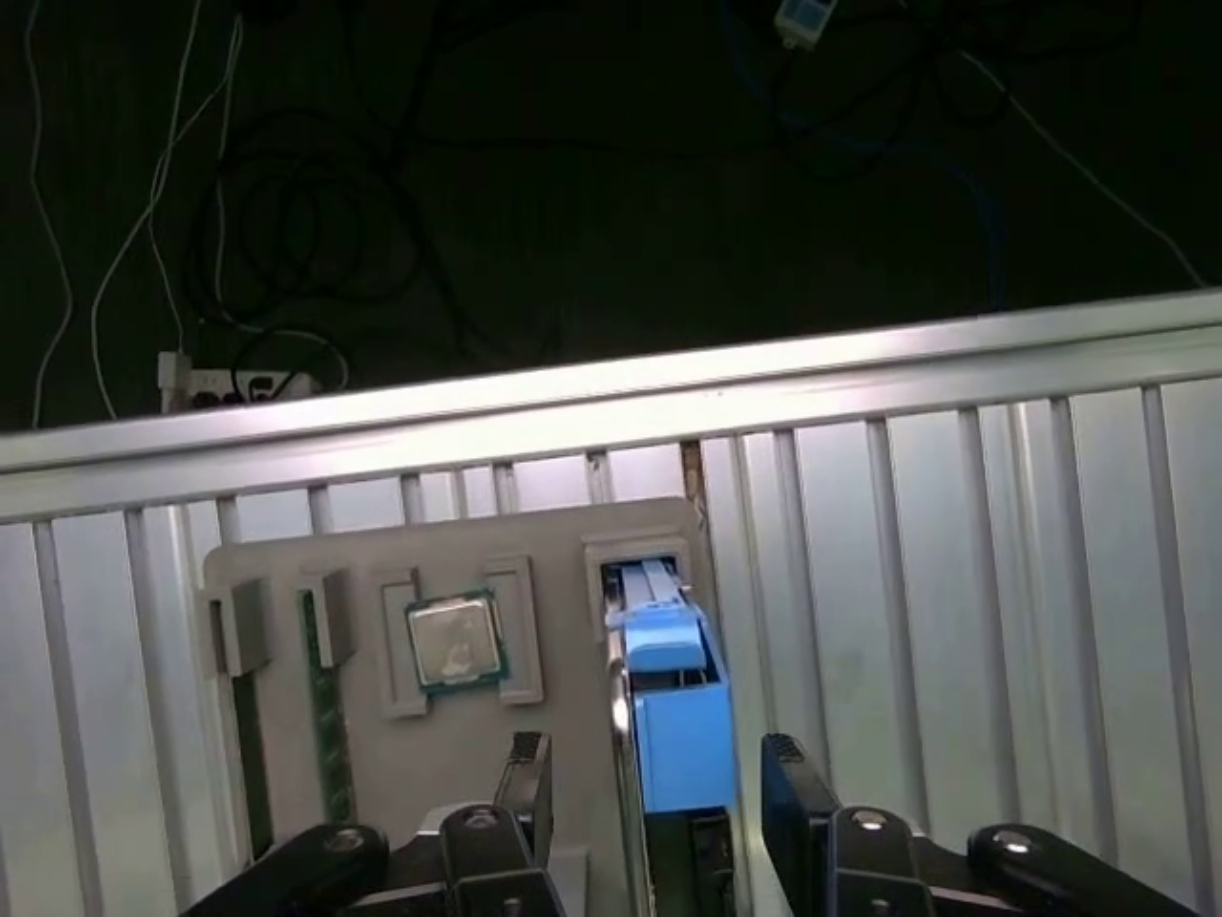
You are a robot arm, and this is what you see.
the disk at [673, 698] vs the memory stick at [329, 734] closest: The disk.
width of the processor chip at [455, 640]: 0.035 m.
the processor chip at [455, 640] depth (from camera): 0.302 m.
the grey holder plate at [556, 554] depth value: 0.313 m.
